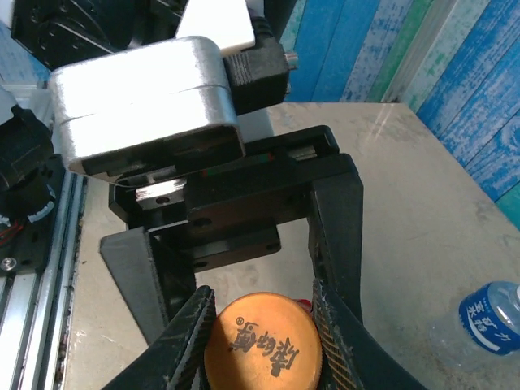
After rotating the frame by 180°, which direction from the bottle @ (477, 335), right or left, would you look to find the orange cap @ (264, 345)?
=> right
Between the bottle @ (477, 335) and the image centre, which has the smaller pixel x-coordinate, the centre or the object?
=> the centre
